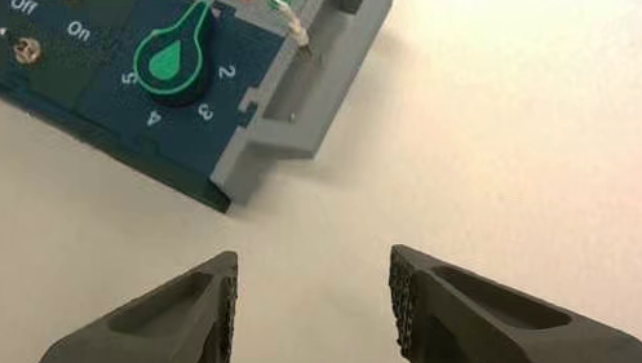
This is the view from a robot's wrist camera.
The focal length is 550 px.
<question>Does the camera see pixel x=203, y=249 from a shorter distance than the green knob at pixel x=176, y=58? (Y/N)</question>
<answer>N</answer>
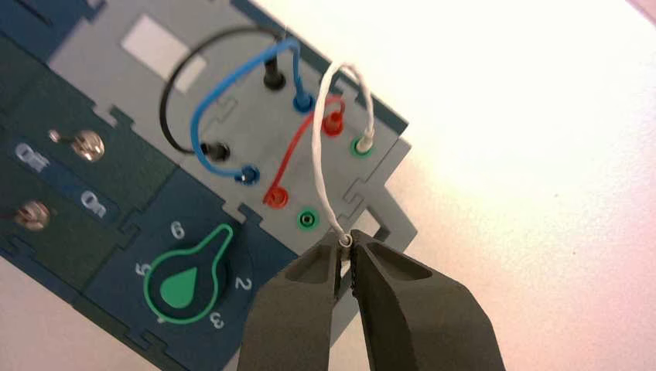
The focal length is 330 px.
<question>Does the camera see pixel x=524, y=233 from a shorter distance than the green-ringed socket at pixel x=362, y=146? (Y/N)</question>
<answer>N</answer>
